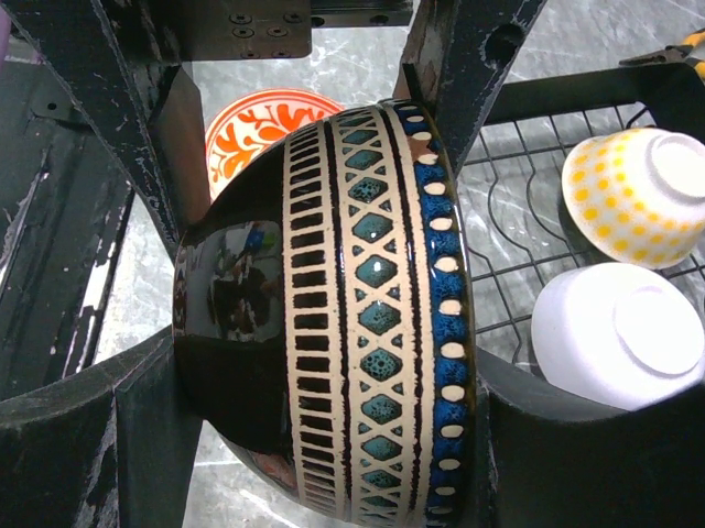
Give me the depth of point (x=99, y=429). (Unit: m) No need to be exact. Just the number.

0.08

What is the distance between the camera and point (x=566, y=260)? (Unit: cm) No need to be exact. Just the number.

39

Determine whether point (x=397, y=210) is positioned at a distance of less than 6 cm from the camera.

no

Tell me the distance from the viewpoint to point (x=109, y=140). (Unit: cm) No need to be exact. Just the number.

11

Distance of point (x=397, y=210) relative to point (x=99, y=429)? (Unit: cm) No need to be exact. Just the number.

6

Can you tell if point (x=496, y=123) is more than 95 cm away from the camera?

no

